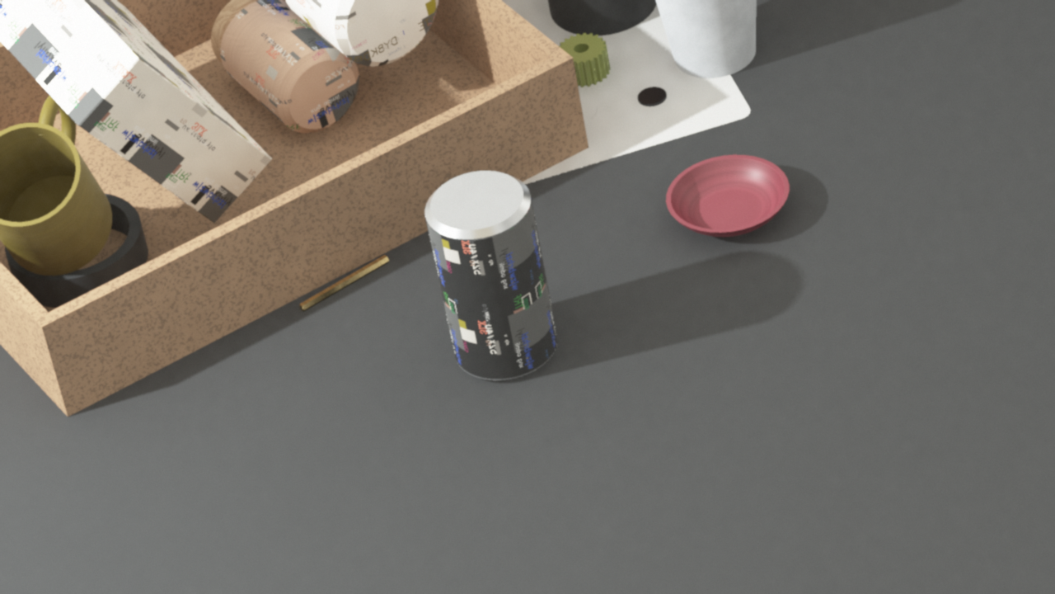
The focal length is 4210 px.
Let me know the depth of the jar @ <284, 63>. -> 283 cm.
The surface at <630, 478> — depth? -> 255 cm.
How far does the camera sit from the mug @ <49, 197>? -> 277 cm.
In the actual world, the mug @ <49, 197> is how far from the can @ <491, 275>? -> 35 cm.
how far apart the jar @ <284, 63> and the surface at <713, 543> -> 53 cm.
